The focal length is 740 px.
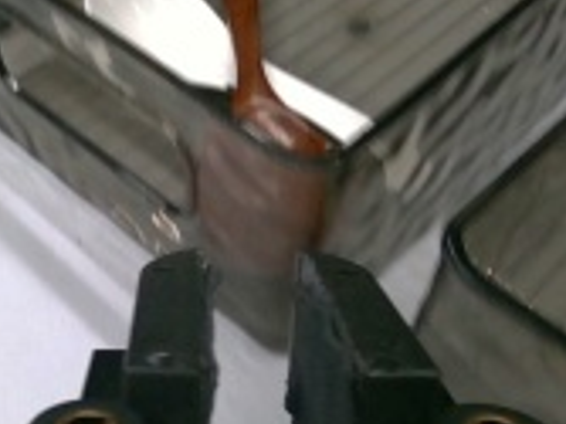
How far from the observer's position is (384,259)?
21.1cm

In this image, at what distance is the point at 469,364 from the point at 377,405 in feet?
0.230

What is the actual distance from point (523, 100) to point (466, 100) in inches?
1.98

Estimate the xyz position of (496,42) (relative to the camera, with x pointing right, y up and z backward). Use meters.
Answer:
(0.046, 0.037, -0.172)

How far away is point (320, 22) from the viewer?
0.293 m

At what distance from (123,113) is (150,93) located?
0.318ft

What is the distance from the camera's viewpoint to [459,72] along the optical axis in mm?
163

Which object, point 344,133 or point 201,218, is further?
point 344,133

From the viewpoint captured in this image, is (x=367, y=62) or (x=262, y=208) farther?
(x=367, y=62)

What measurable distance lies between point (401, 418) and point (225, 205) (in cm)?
9.8

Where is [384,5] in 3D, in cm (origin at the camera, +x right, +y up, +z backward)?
(3.8, 8.0, -30.1)

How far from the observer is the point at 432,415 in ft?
0.248

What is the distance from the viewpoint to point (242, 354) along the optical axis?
19.8 cm

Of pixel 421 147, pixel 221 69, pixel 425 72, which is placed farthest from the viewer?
pixel 425 72

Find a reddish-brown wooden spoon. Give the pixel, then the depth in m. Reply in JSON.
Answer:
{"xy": [245, 25], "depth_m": 0.261}

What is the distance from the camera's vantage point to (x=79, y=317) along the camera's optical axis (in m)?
0.201

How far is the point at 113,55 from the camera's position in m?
0.164

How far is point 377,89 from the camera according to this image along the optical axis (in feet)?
0.879
